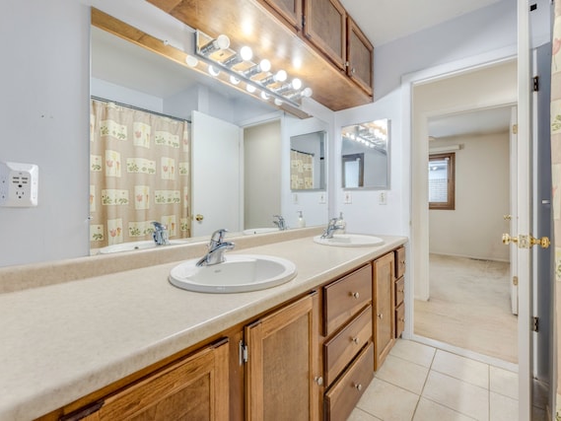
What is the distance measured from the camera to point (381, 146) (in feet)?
7.00

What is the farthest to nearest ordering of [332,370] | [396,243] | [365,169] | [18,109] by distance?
[365,169]
[396,243]
[332,370]
[18,109]

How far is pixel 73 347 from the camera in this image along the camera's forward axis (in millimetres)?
480

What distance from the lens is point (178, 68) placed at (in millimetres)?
1206

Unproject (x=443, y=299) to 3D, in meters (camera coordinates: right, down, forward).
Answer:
(1.76, 0.96, 2.85)

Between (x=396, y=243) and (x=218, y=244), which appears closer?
(x=218, y=244)

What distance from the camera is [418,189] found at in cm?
274

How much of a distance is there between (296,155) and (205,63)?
0.88 meters

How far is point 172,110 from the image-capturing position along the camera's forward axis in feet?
3.94

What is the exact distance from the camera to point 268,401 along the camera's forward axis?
766 mm

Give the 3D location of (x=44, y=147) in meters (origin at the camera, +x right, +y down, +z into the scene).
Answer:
(-0.74, -0.20, 0.84)

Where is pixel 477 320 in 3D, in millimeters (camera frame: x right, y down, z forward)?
(1742, 976, 2322)

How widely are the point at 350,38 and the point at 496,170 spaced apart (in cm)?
414

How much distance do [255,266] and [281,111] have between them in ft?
3.68

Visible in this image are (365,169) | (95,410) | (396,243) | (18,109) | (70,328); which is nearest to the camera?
(95,410)

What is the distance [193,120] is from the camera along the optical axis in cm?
131

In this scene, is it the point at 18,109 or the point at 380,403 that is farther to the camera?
the point at 380,403

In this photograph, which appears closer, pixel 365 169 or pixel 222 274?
pixel 222 274

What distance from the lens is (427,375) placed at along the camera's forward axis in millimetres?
1628

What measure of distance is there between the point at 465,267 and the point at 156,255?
15.2 ft

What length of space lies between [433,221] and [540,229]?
3982 mm

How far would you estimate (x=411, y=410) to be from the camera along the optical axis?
1352mm

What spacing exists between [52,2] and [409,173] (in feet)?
6.90
